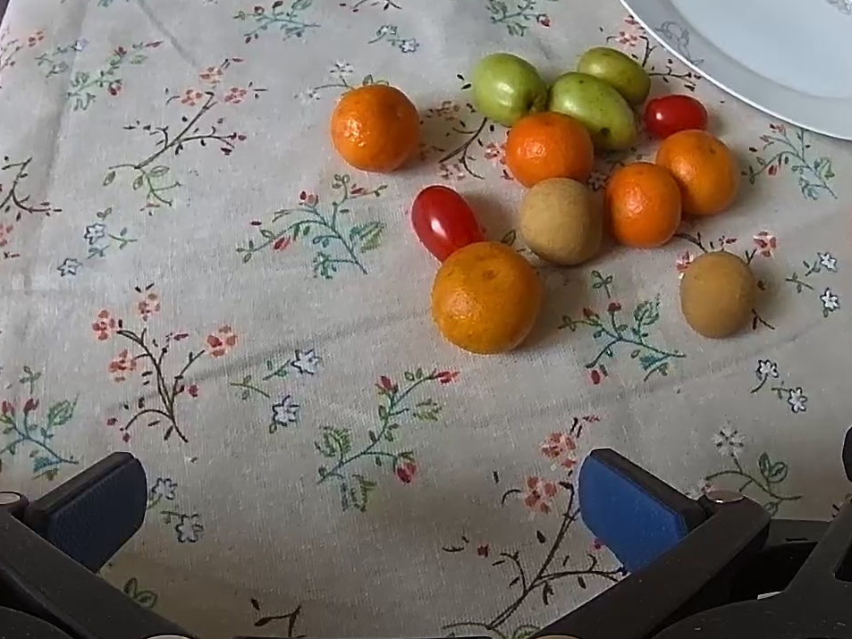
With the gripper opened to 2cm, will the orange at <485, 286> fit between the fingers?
No
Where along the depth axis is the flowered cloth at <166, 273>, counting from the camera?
23.6cm
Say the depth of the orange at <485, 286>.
19.5cm
